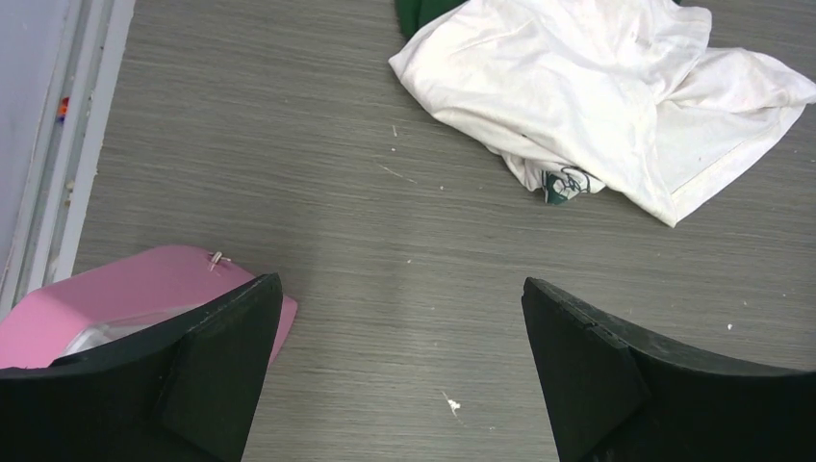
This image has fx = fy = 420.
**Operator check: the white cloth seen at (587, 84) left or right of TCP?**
Right.

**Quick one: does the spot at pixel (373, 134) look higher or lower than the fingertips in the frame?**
Higher.

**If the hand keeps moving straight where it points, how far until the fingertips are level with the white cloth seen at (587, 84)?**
Approx. 243 millimetres.

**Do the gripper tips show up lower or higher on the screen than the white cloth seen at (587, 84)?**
Lower.

